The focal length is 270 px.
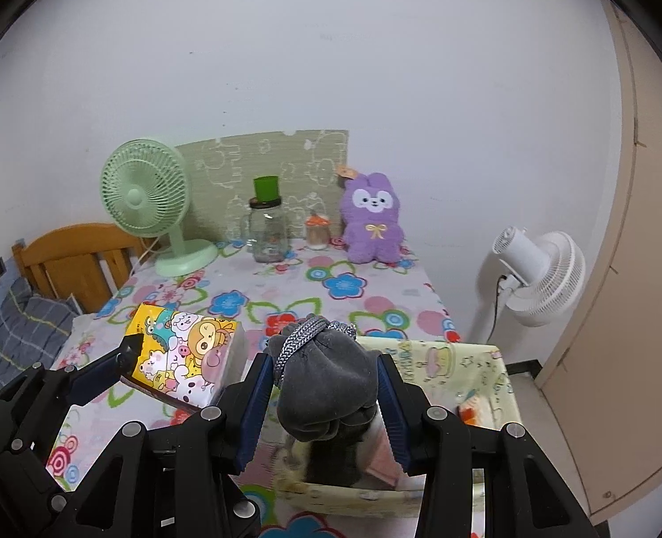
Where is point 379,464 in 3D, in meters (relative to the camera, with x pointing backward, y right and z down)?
(-0.195, 0.045, 0.173)

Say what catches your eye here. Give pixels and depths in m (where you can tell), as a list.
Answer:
- grey drawstring pouch (325, 382): 0.102 m
- green cup (266, 189): 0.534 m
- green desk fan (146, 194): 0.423 m
- grey-and-white cord (299, 343)
- fabric bin (472, 365): 0.249 m
- glass mug (268, 234)

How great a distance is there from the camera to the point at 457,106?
55.9 centimetres

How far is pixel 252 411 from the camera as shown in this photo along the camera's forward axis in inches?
3.10

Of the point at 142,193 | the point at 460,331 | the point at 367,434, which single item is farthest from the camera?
the point at 460,331

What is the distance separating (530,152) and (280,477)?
0.922m

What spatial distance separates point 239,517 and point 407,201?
2.375 ft

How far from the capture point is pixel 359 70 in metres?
0.524

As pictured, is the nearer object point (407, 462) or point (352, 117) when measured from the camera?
point (407, 462)

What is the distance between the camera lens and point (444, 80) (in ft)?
1.726

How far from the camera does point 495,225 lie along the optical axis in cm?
72.1

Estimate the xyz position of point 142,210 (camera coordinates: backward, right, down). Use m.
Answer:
(-0.438, -0.369, -0.125)

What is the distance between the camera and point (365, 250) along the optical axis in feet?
1.918

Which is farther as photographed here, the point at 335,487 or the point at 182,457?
the point at 335,487

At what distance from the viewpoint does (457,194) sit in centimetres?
67.8

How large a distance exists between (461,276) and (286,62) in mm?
787

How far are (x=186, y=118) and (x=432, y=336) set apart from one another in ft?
2.428

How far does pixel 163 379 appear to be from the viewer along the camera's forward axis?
10.9 cm
